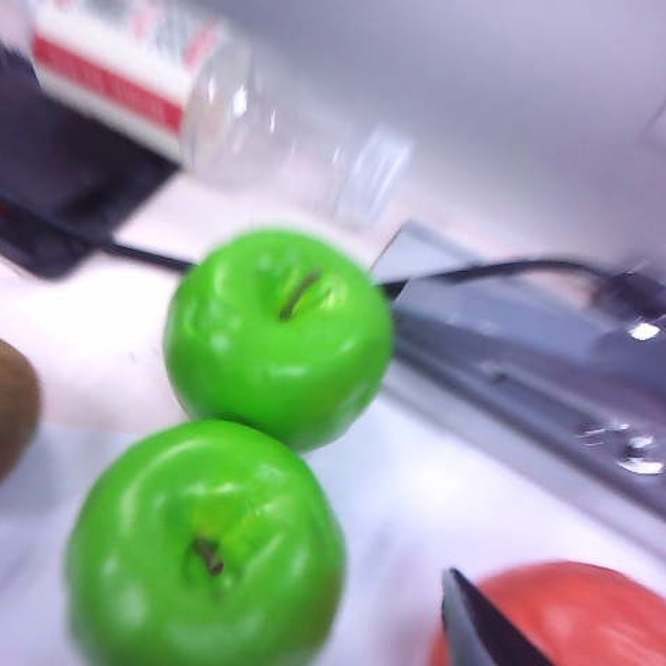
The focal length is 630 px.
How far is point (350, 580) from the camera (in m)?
0.225
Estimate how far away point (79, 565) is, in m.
0.164
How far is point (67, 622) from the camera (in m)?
0.212
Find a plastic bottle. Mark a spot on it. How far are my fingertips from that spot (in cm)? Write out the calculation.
Where the fingertips would meet: pixel (194, 576), depth: about 9.6 cm
Plastic bottle: pixel (157, 68), depth: about 27.8 cm
Ahead = object depth - fingertip depth = 27.8 - 9.6 = 18.2 cm
Right of the fingertips: about -3.3 cm
Down from the fingertips: about -15.2 cm
Distance = sqrt(ahead^2 + right^2 + down^2) = sqrt(18.2^2 + (-3.3)^2 + (-15.2)^2) = 23.9 cm
